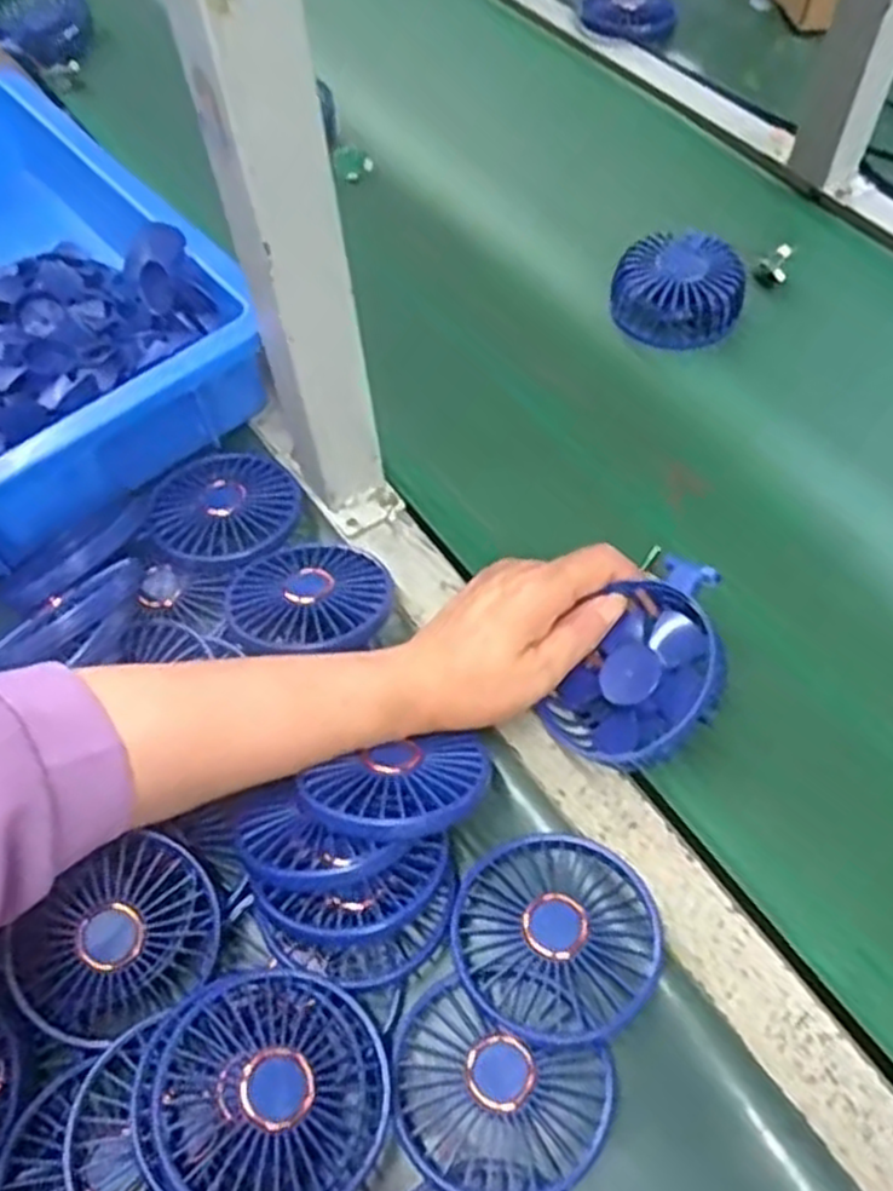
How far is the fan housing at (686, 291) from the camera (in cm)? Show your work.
Endpoints: (609, 290), (745, 289)
Actual span ≈ 9.2 cm
Span in the image = √((745 - 609)² + (290 - 289)²) = 136 px
Focal length ≈ 900 px
Depth = focal length · actual span / span in the image = 900 · 9.2 / 136 = 60.9 cm
